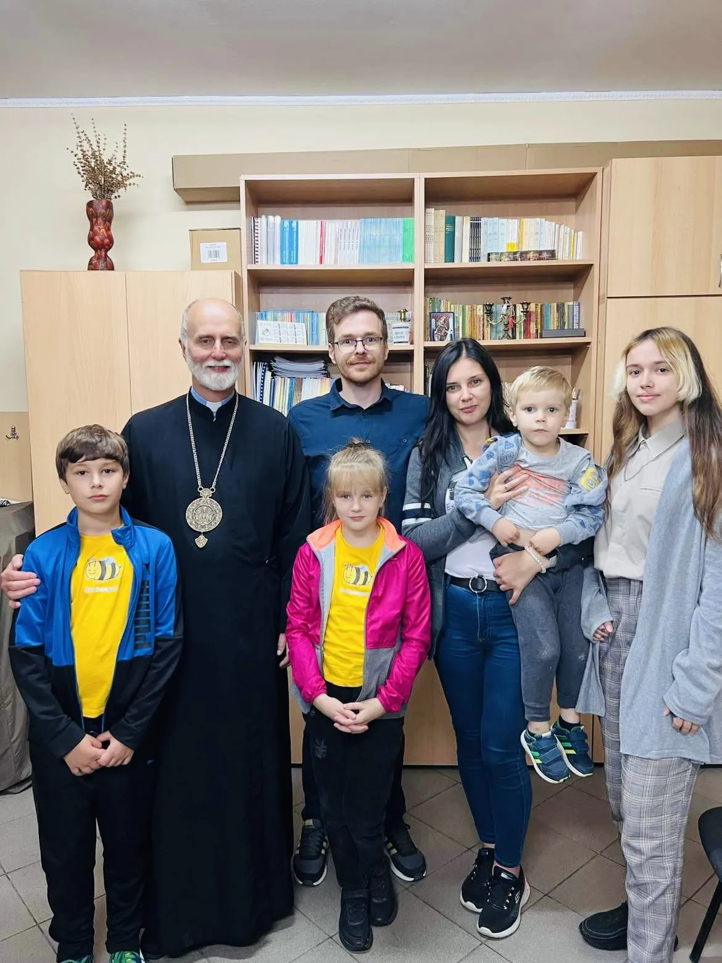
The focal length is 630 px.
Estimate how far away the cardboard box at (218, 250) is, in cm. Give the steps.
Edge pixels: (190, 250), (241, 250)
Real span ≈ 23.9 cm
Span in pixels = 241 - 190 = 51 px
Distance = focal length * real span / span in pixels = 630 * 23.9 / 51 = 295.2 cm
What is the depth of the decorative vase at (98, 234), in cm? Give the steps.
Edge pixels: (99, 199), (100, 271)
Real span ≈ 32.6 cm
Span in pixels = sqrt((100 - 99)^2 + (271 - 199)^2) = 72 px
Distance = focal length * real span / span in pixels = 630 * 32.6 / 72 = 285.2 cm
